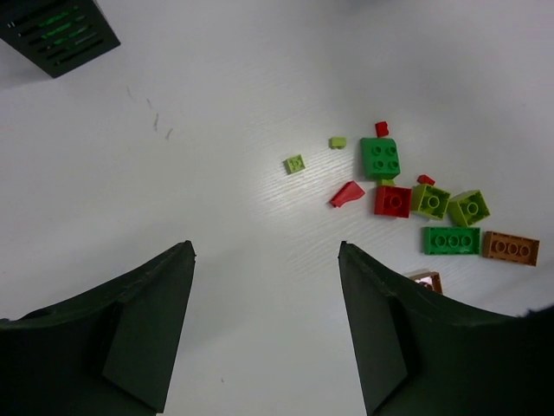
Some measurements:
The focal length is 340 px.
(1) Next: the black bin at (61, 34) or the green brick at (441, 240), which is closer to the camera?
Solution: black bin
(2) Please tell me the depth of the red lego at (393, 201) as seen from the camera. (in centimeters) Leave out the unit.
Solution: 36.7
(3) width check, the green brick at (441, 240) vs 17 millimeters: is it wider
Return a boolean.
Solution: true
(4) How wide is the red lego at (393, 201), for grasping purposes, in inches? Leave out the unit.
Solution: 1.4
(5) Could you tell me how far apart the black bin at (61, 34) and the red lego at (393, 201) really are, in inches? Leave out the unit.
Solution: 13.7
